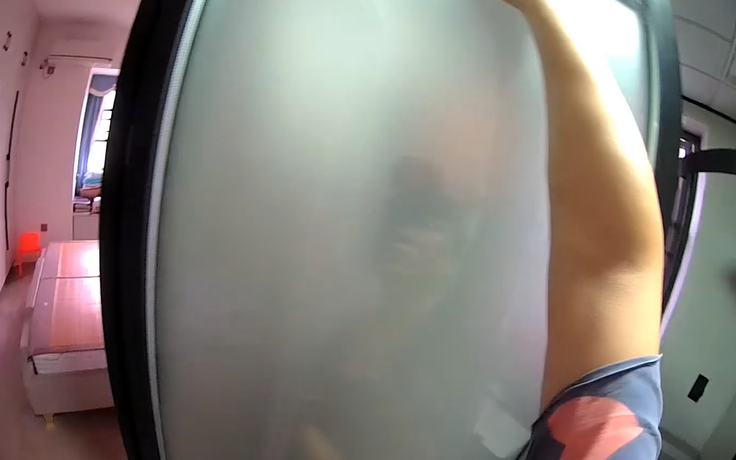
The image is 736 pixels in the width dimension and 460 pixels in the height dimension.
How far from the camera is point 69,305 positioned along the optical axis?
4.373 feet

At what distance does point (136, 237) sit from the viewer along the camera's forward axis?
338 mm

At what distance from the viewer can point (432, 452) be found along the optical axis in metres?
0.506

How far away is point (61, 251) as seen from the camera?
1935 millimetres

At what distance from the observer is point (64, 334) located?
1.124 m

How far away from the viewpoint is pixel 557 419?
13.9cm

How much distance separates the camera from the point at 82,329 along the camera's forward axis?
3.968ft

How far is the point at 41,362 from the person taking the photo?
3.090ft
